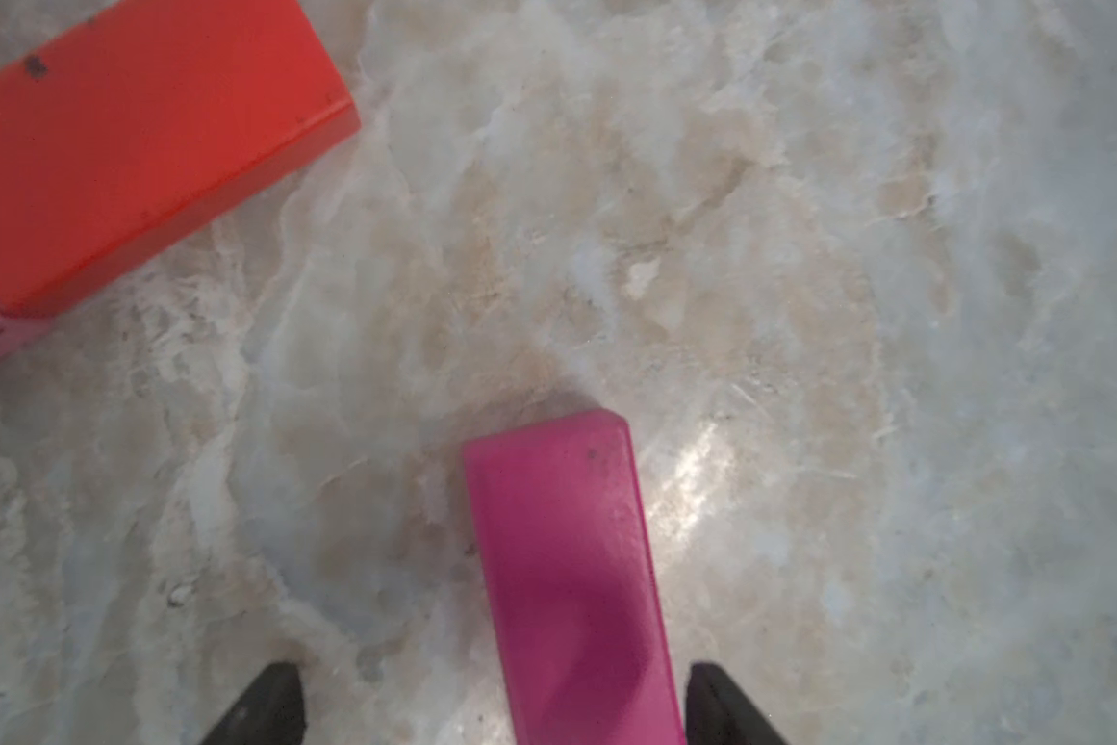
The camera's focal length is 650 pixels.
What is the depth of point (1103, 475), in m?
0.14
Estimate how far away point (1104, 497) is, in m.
0.14
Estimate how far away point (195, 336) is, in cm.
11.5
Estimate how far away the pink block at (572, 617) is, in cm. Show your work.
True size ≈ 2.7 cm
Edge pixels: (497, 631), (658, 602)
Size in pixels = sqrt((658 - 497)^2 + (631 - 602)^2) = 164 px
Distance from the camera = focal length * true size / size in pixels = 650 * 2.7 / 164 = 10.7 cm
